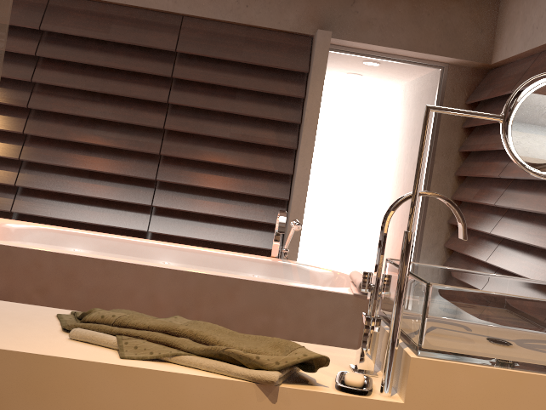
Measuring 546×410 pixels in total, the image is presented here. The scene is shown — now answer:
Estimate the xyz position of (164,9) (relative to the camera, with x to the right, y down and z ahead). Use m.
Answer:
(-0.80, -1.43, 5.47)

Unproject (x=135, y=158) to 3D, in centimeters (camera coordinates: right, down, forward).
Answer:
(-100, -34, 552)

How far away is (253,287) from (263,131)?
257 cm

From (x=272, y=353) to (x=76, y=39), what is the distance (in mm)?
4616

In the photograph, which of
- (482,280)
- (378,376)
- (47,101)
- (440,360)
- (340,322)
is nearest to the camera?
(440,360)

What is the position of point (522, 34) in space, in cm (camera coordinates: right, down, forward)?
(170, -116, 506)

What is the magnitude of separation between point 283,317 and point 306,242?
110 inches

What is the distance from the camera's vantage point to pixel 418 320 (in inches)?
51.0

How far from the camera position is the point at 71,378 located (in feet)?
4.08

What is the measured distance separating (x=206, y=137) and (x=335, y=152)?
1.04 metres

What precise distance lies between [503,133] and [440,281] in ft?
1.49

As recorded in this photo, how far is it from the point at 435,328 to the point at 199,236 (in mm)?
4311

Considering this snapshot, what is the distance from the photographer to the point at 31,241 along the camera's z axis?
3.82 meters

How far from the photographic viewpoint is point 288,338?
3141 mm

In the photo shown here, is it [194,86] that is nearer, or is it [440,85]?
[194,86]

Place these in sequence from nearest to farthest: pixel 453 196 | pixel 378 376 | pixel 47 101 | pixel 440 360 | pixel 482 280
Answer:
pixel 440 360, pixel 378 376, pixel 482 280, pixel 47 101, pixel 453 196

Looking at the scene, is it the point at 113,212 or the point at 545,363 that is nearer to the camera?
the point at 545,363

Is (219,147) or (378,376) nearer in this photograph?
(378,376)

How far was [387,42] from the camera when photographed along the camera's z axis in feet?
18.3

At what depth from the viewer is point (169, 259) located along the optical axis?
153 inches

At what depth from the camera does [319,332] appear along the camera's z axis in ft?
10.3

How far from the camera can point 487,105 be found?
563cm

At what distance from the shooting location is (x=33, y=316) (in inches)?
58.5
